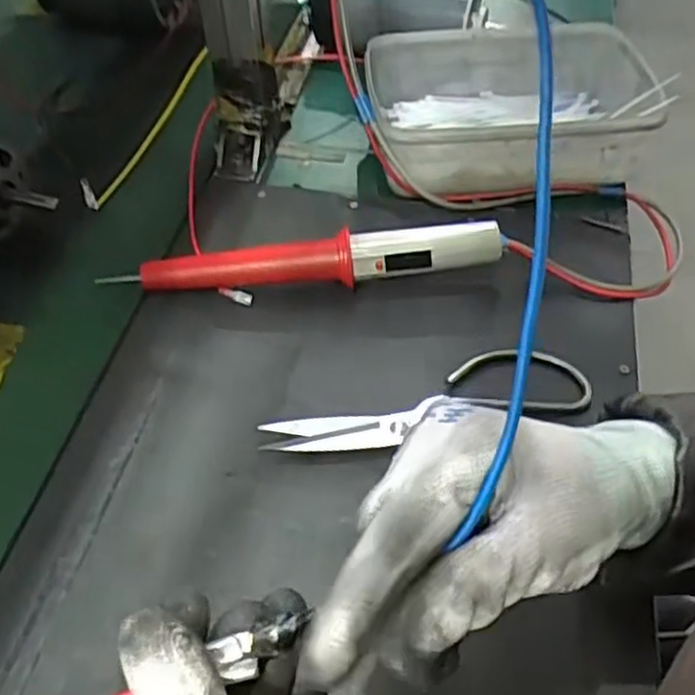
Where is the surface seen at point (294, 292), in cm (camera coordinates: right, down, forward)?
(-3.8, -3.9, 51.4)

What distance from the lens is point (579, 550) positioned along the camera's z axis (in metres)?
0.239

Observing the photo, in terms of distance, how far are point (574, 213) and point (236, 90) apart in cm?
28.6

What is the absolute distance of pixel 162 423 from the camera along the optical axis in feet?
1.463

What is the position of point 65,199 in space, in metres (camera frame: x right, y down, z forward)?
(-0.241, -0.126, 0.618)

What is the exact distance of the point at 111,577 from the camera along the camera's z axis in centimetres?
38.3

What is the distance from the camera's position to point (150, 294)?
1.676 ft

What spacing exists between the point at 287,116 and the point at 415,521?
52.3cm

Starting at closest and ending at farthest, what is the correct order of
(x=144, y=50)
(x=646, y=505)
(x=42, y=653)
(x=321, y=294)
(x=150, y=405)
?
(x=646, y=505), (x=42, y=653), (x=150, y=405), (x=321, y=294), (x=144, y=50)

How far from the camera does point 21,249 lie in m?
0.576

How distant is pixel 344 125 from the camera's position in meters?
0.660

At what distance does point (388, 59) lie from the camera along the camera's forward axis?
0.645 meters

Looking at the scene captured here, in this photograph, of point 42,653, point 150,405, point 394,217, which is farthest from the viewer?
point 394,217

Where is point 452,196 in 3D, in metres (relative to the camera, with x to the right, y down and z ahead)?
(0.084, -0.120, 0.576)

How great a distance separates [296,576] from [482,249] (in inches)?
9.88

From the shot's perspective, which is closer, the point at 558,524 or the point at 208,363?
the point at 558,524

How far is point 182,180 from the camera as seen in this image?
25.11 inches

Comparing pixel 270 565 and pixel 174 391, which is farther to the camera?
pixel 174 391

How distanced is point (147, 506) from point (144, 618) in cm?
19.5

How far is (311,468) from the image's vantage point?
16.53 inches

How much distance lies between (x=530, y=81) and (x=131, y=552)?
531 millimetres

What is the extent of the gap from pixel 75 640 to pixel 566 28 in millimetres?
586
